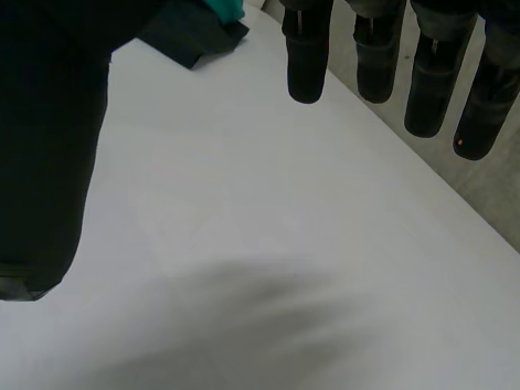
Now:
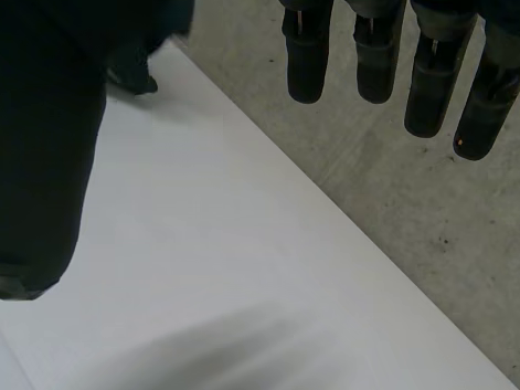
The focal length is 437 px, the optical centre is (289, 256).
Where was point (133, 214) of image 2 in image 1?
[294, 213]
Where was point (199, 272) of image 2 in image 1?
[363, 277]
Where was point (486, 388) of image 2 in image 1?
out of view
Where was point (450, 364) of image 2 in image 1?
out of view
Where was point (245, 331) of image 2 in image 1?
[416, 346]
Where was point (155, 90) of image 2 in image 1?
hidden
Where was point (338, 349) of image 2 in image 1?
[509, 373]
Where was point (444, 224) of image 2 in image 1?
out of view
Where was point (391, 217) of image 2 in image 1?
out of view
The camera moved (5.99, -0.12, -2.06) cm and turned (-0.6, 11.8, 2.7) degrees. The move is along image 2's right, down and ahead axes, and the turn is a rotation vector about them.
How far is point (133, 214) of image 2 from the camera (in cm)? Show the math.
In image 1: (294, 213)
Lens distortion: small
Corrected for the turn = (294, 213) rotated by (0.6, -11.8, -2.7) degrees = (201, 209)
Parallax in x = 201 − 133 = 68 px
Pixels from centre = 201 − 289 = -88 px
Depth = (focal length × move right − pixels from centre × move ahead) ÷ parallax = (437 × 5.99 − (-88) × (-2.06)) ÷ 68 = (2617.63 − 181.28) ÷ 68 = 2436.35 ÷ 68 = 35.8 cm
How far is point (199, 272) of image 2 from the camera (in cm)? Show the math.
In image 1: (363, 277)
Lens distortion: small
Corrected for the turn = (363, 277) rotated by (0.6, -11.8, -2.7) degrees = (273, 271)
Parallax in x = 273 − 199 = 74 px
Pixels from centre = 273 − 289 = -16 px
Depth = (focal length × move right − pixels from centre × move ahead) ÷ parallax = (437 × 5.99 − (-16) × (-2.06)) ÷ 74 = (2617.63 − 32.96) ÷ 74 = 2584.67 ÷ 74 = 34.9 cm
